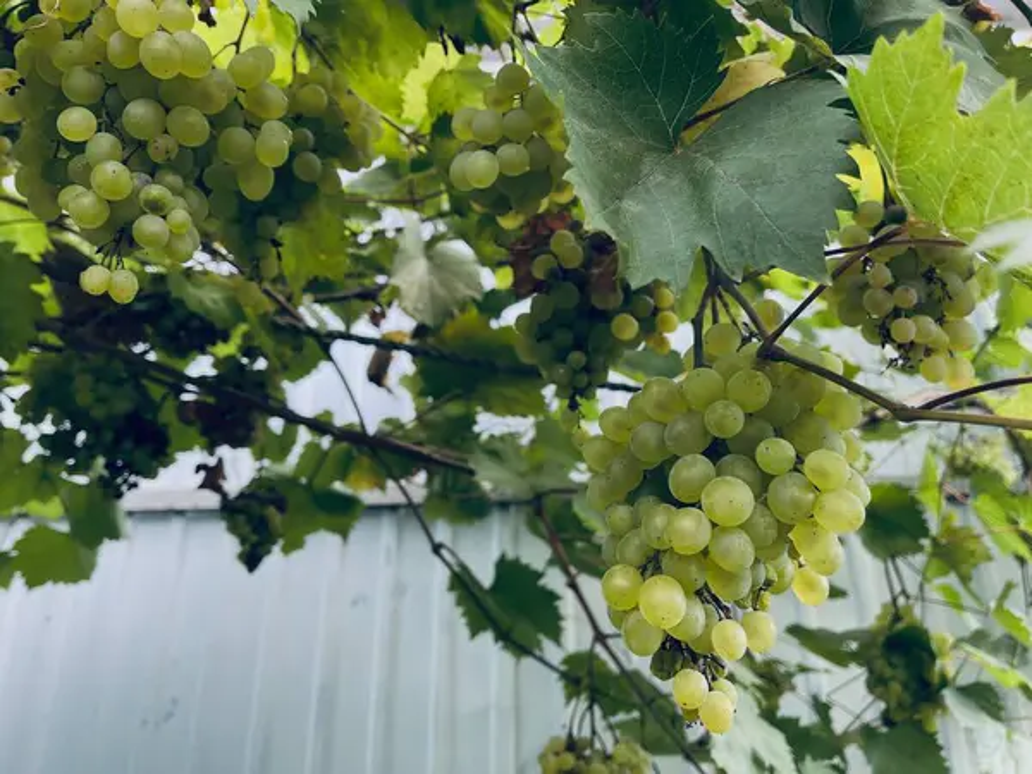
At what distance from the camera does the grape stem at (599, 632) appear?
Roughly 94 centimeters.
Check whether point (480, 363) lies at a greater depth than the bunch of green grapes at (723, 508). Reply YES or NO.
YES
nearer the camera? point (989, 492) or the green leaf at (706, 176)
Looks like the green leaf at (706, 176).
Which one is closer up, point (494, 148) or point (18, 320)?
point (494, 148)
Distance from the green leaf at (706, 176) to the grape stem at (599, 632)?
Around 46 centimeters.
